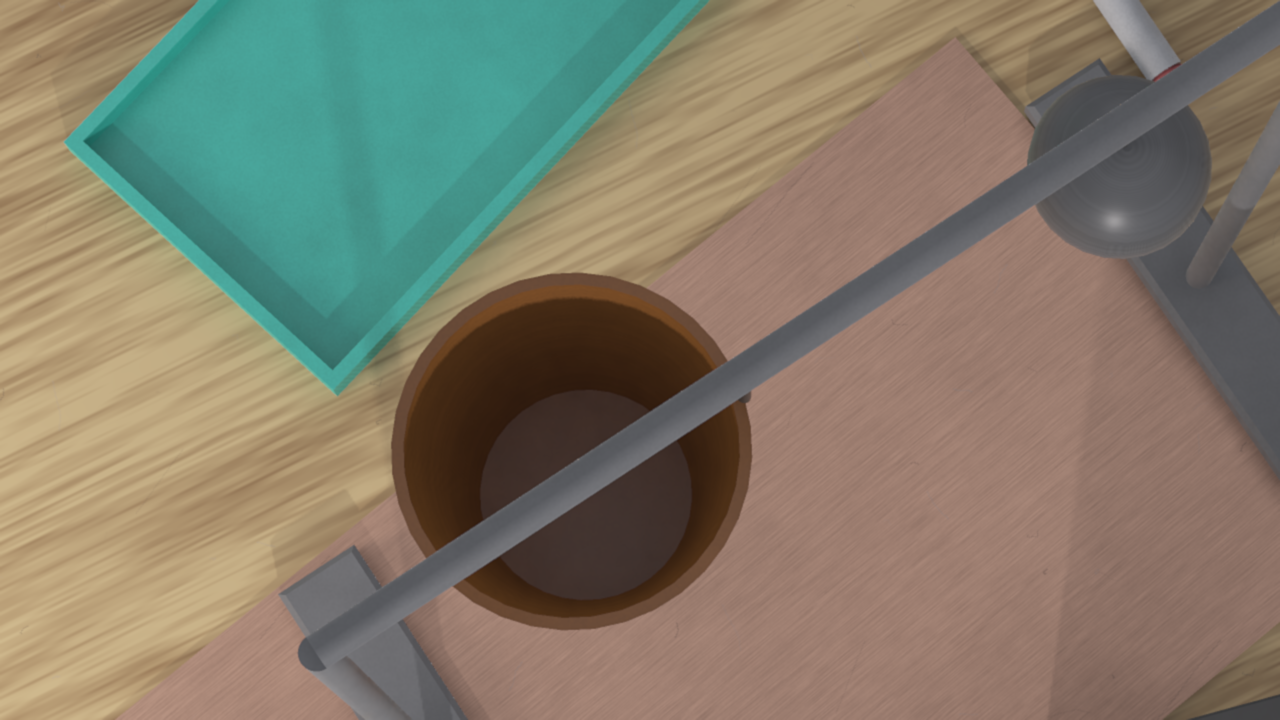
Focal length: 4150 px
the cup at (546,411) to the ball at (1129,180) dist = 0.17 m.
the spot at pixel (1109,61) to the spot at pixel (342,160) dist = 0.26 m.
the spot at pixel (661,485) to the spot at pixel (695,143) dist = 0.34 m.
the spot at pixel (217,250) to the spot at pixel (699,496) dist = 0.38 m.
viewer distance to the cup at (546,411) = 1.08 m.
